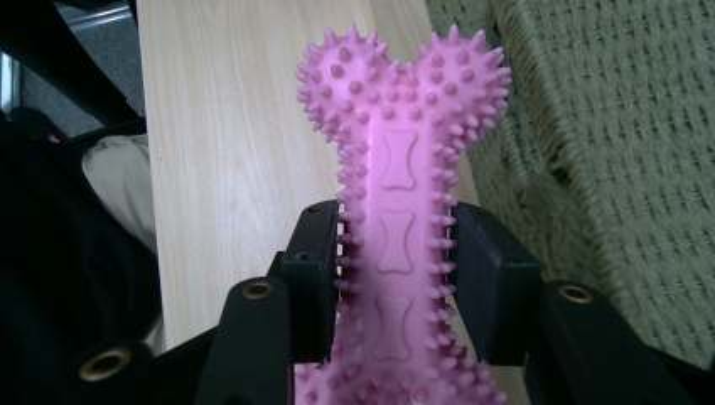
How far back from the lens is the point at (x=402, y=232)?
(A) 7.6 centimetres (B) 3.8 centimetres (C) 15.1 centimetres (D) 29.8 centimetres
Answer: A
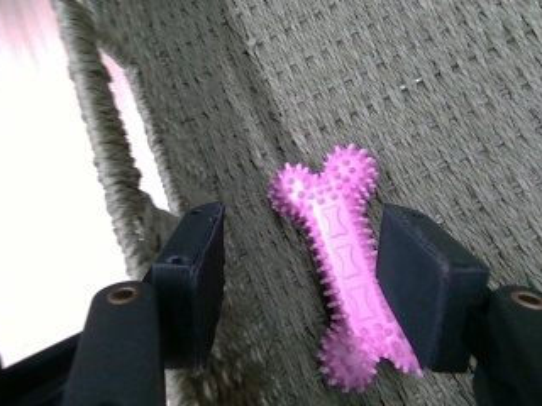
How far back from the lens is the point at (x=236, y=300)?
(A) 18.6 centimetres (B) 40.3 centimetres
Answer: A
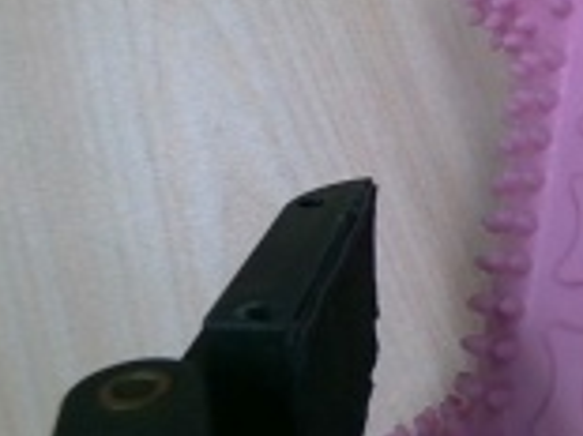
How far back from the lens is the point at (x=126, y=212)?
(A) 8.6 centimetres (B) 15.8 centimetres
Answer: B
